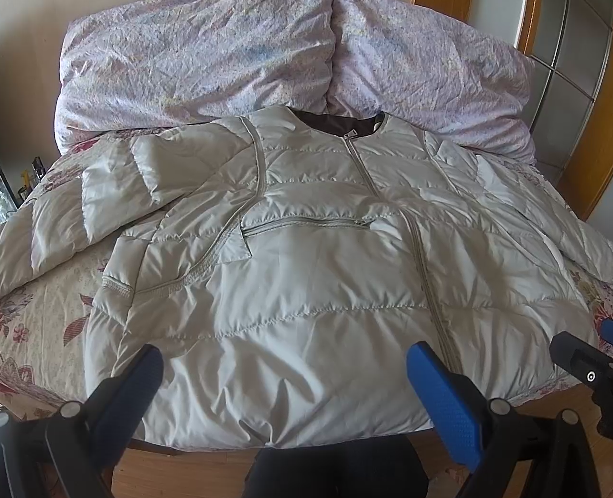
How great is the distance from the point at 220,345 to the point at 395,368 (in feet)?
0.420

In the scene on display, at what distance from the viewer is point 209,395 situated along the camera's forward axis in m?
0.163

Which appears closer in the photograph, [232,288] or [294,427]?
[294,427]

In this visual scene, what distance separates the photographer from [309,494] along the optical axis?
319 mm

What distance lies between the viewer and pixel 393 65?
19.55 inches

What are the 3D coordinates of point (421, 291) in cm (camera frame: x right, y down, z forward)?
(9.9, 3.5, 23.7)

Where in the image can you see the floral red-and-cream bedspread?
(25, 326)

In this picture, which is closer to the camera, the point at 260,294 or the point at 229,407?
the point at 229,407

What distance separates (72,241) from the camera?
267mm

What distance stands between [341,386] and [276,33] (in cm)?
58.4

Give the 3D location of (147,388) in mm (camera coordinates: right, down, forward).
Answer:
(-56, 49, 84)

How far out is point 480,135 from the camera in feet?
1.830

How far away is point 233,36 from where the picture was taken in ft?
1.502

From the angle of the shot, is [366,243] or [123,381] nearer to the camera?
[123,381]

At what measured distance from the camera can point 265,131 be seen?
1.506 ft

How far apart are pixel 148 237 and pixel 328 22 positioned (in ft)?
1.739

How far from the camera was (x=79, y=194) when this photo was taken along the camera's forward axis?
1.070 feet

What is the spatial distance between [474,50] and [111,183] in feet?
2.523
